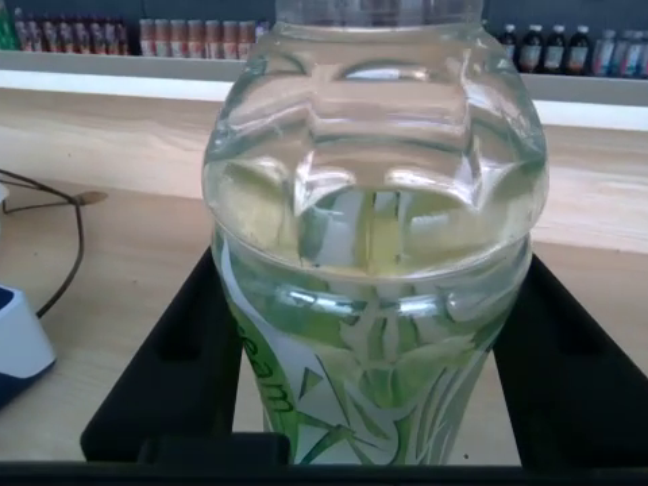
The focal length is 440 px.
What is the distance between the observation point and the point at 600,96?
0.357m

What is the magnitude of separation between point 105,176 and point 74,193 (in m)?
0.050

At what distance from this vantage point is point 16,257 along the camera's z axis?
49.5cm

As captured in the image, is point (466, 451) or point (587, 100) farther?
point (587, 100)

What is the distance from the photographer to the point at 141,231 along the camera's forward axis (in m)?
0.544

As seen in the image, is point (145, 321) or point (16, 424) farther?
point (145, 321)

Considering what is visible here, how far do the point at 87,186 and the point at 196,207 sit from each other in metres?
0.193

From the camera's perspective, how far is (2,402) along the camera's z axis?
309 millimetres

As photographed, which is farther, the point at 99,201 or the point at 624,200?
the point at 99,201

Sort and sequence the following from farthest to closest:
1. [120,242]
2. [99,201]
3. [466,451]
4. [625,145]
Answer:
[99,201]
[120,242]
[625,145]
[466,451]

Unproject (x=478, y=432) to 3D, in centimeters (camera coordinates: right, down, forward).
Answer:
(10.4, 12.8, 29.4)

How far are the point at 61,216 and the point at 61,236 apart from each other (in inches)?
2.36

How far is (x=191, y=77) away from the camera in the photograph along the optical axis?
17.57 inches

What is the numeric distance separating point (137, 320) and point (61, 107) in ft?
1.290

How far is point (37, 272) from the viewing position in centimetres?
46.6

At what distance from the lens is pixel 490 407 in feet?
1.022

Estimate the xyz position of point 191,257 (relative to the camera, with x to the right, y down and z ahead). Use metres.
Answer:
(-0.147, 0.016, 0.491)

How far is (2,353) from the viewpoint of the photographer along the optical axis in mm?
303

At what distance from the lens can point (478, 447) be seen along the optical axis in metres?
0.285

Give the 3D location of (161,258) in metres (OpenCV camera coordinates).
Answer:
(-0.179, 0.017, 0.489)

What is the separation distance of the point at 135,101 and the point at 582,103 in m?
0.515

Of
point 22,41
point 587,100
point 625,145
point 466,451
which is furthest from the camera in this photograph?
point 22,41

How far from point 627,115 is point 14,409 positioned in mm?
496
